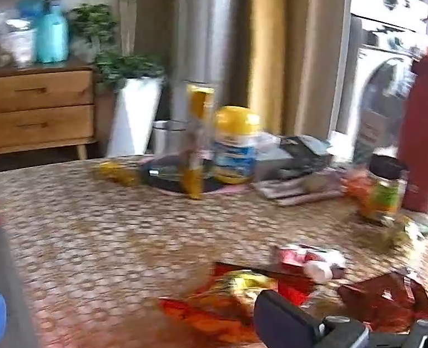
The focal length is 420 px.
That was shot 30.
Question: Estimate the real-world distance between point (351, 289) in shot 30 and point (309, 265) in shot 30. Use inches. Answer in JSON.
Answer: {"answer_in": 2.6}

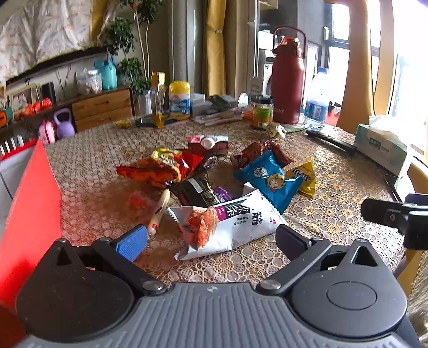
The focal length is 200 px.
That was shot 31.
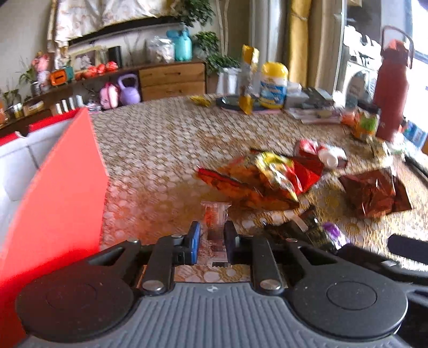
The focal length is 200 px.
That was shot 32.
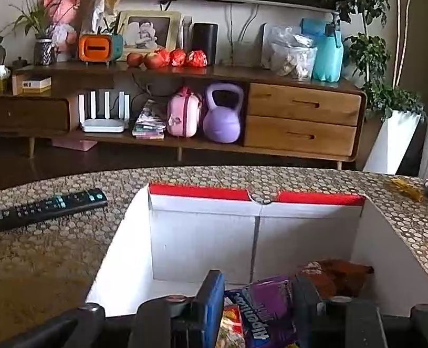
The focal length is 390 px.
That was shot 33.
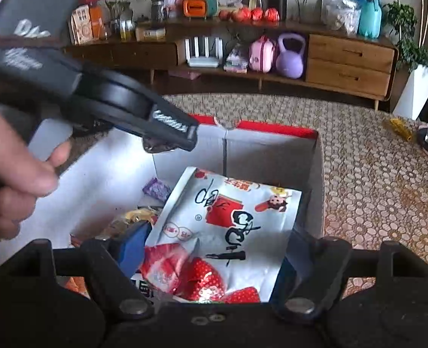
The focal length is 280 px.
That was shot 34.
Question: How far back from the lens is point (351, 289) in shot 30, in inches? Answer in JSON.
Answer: {"answer_in": 15.1}

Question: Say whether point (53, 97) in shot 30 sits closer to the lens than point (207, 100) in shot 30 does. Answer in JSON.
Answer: {"answer": false}

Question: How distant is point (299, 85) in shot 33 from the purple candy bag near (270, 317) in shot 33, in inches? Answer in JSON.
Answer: {"answer_in": 61.3}

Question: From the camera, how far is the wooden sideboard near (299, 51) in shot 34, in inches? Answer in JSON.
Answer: {"answer_in": 56.5}

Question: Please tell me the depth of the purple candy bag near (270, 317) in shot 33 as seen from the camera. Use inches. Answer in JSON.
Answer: {"answer_in": 4.8}

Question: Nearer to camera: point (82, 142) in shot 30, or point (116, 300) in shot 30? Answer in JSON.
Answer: {"answer": "point (116, 300) in shot 30"}

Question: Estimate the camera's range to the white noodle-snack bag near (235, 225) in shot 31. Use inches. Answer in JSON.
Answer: {"answer_in": 7.6}

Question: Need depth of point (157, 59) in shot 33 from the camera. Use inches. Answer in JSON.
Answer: {"answer_in": 66.1}

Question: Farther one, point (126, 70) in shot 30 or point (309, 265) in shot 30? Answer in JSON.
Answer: {"answer": "point (126, 70) in shot 30"}

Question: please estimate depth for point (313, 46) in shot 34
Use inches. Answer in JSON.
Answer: {"answer_in": 53.1}

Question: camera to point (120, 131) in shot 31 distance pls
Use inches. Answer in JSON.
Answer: {"answer_in": 19.7}

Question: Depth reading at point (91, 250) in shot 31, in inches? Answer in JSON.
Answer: {"answer_in": 3.3}

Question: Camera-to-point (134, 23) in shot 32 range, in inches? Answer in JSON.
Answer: {"answer_in": 45.6}

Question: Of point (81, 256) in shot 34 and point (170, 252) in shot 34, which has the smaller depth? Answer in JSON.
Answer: {"answer": "point (81, 256) in shot 34"}

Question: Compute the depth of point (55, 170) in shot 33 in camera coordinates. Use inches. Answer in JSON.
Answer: {"answer_in": 68.3}

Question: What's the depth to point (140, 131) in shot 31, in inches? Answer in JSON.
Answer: {"answer_in": 19.4}

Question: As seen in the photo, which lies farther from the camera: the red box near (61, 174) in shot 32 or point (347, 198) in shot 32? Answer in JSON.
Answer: {"answer": "point (347, 198) in shot 32"}

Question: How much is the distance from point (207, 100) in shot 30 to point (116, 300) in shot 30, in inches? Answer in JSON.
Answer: {"answer_in": 11.2}

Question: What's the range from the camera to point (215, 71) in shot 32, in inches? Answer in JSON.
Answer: {"answer_in": 53.5}

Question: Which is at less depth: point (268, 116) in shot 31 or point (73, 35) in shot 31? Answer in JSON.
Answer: {"answer": "point (268, 116) in shot 31"}

